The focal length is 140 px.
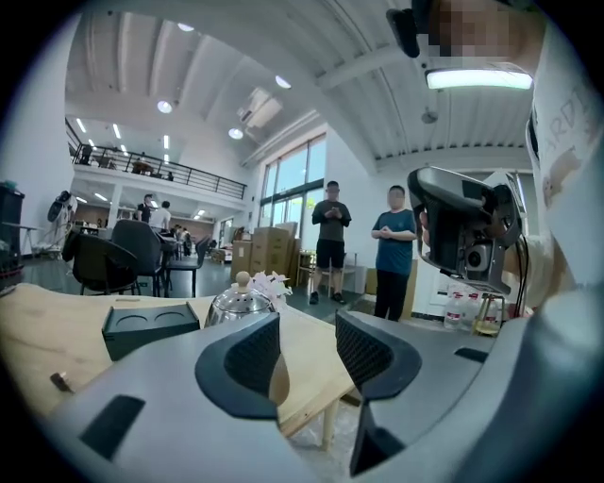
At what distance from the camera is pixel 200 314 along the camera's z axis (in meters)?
0.449

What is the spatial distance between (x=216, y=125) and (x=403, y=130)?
6.100 meters

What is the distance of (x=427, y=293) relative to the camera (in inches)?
74.09

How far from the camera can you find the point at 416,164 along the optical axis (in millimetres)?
2039

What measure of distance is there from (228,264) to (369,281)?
13.389 feet

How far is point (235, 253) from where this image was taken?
2.625 meters

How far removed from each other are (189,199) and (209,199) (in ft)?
2.804

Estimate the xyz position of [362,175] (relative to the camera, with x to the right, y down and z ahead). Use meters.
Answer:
(1.223, -1.404, 2.778)

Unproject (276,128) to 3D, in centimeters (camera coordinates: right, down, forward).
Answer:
(-103.9, -411.2, 435.5)

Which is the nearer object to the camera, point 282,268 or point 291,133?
point 282,268

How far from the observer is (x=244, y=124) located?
409.6cm

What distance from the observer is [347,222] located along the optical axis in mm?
2046

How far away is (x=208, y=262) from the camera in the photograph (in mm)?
4269

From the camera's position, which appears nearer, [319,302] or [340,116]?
[340,116]

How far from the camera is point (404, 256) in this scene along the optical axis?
1.411 metres

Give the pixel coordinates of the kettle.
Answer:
(235, 303)

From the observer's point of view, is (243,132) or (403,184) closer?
(403,184)

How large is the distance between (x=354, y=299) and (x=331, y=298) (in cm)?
37.6
